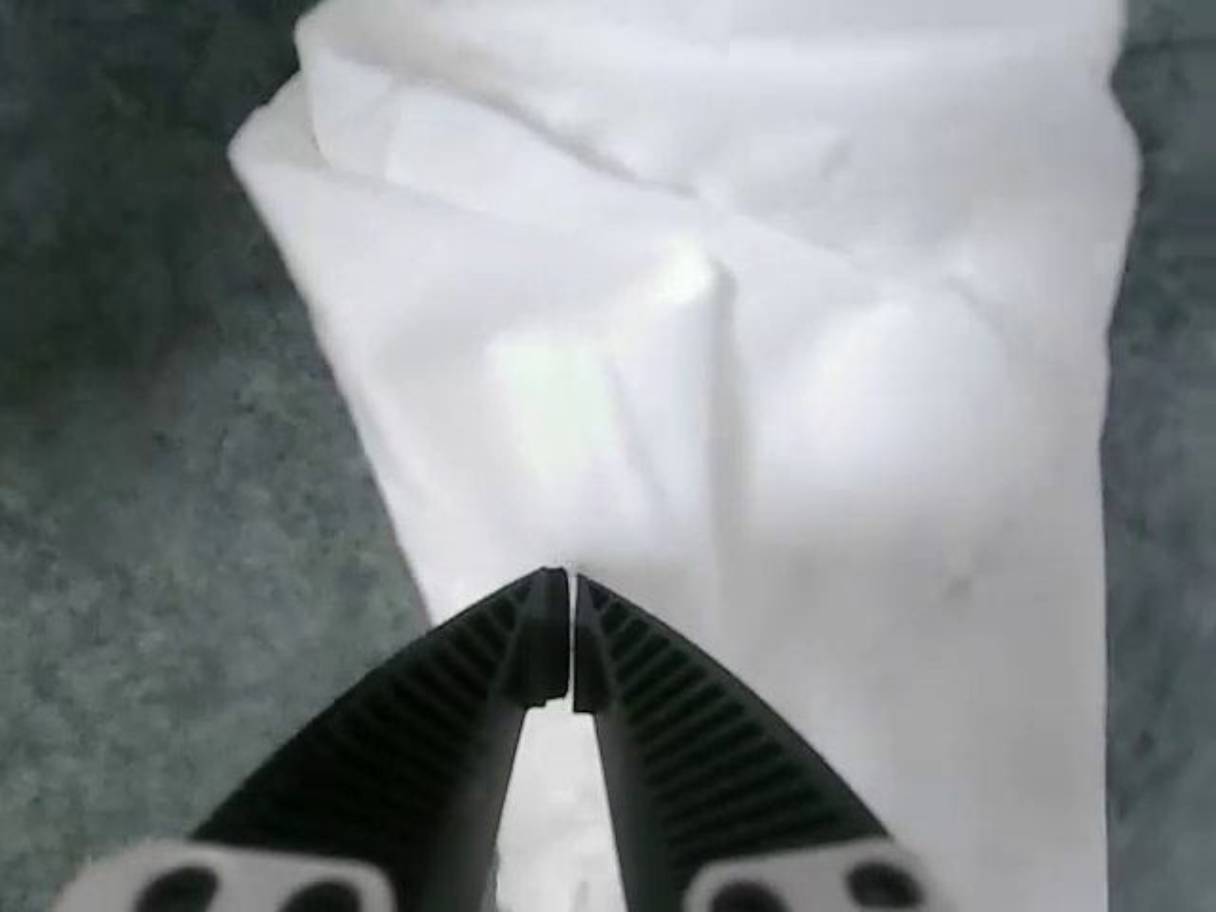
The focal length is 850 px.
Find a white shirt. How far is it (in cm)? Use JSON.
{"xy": [798, 379], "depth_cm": 13.6}
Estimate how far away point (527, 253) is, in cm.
12.8
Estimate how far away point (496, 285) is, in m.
0.130
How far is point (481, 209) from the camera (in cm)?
12.7
